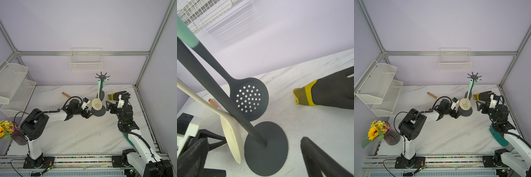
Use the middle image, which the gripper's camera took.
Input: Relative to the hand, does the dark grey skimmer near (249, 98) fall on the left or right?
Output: left
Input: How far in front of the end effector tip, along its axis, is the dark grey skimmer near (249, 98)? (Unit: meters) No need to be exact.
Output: 0.15
